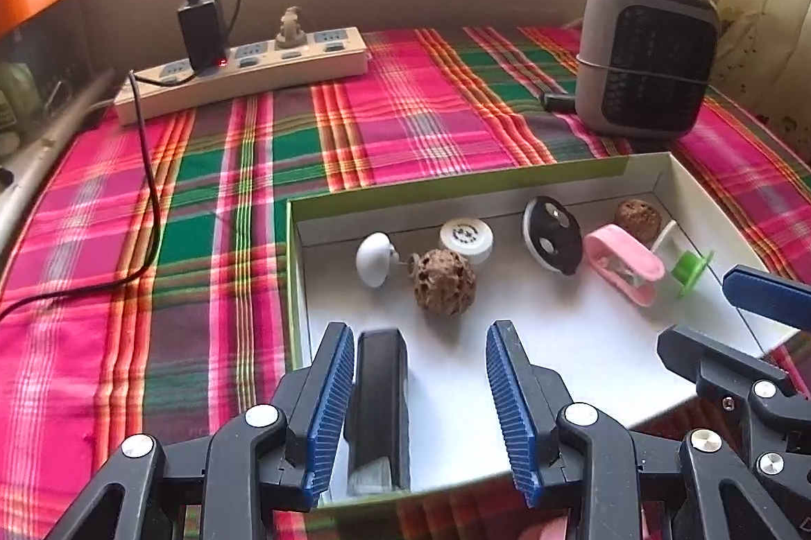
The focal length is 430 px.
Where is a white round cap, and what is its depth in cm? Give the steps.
Location: (467, 239)
Edges: (445, 222), (491, 252)
Apparent size = √((491 − 445)² + (252 − 222)²) = 55 px
Actual size ≈ 2.9 cm
Distance from the camera = focal length × actual size / apparent size = 430 × 2.9 / 55 = 22.7 cm
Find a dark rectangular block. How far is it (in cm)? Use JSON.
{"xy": [381, 398], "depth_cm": 14.5}
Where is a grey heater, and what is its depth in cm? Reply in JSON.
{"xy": [648, 59], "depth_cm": 26.8}
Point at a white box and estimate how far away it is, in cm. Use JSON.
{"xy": [689, 197], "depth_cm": 23.4}
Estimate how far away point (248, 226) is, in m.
0.244
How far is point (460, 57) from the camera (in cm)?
42.9
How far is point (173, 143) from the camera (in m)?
0.313
